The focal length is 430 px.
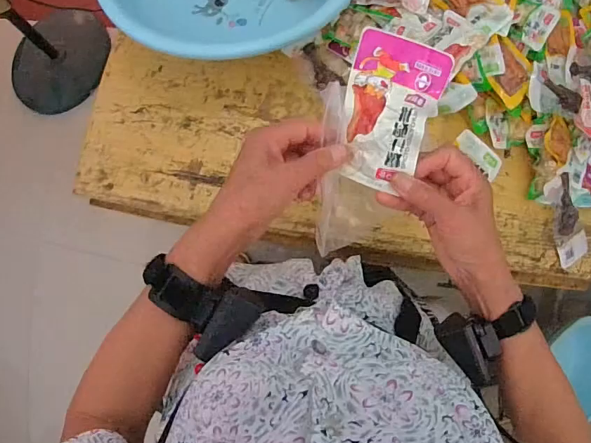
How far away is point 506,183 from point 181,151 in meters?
0.50

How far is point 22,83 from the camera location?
4.716 ft

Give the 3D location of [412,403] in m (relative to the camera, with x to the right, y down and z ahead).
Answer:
(0.079, 0.128, 0.275)

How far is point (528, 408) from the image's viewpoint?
0.33 metres

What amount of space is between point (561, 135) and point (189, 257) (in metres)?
0.60

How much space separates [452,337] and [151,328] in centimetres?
25.4

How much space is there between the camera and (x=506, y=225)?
0.63 m

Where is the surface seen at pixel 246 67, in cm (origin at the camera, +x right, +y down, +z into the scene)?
(-7.3, -21.9, 59.4)

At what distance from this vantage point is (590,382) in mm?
1029

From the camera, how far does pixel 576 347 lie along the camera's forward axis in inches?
41.78

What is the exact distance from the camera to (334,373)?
28.8 centimetres

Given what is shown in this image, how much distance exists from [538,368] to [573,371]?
40.70 inches

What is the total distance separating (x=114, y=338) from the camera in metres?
0.33

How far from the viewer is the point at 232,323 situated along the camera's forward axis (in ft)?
1.16

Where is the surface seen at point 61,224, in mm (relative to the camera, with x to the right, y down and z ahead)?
(-991, 25, 1646)

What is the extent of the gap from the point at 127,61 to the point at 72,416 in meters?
0.49

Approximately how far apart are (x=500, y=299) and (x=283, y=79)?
0.43 metres

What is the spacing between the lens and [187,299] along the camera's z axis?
0.34 metres
